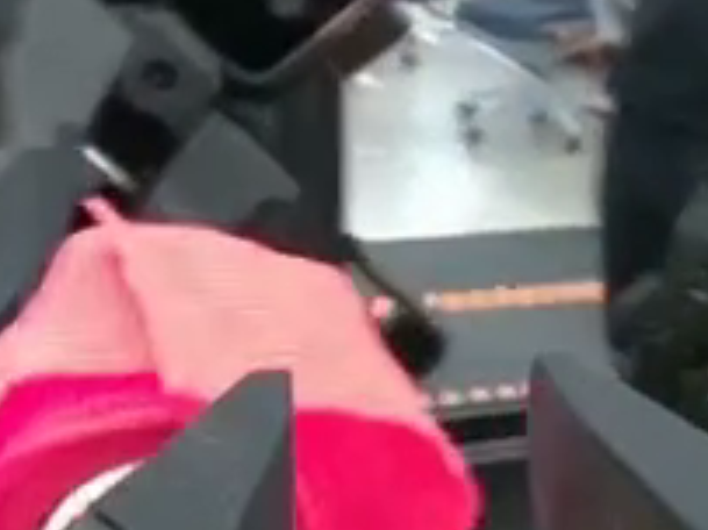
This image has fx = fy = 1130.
Input: Tell me the distance from the camera to pixel <165, 57>.
Output: Approx. 8.8 inches.
Input: Tell me the distance from the camera to pixel <204, 326>.
Output: Approx. 5.5 inches.
Input: Tell me the distance from the camera to pixel <144, 357>.
Output: Approx. 5.2 inches.
Input: Tell me the distance from the camera to pixel <434, 339>.
Output: Approx. 10.2 inches.
Input: Tell me the distance from the camera to pixel <176, 489>.
Output: Approx. 3.0 inches.
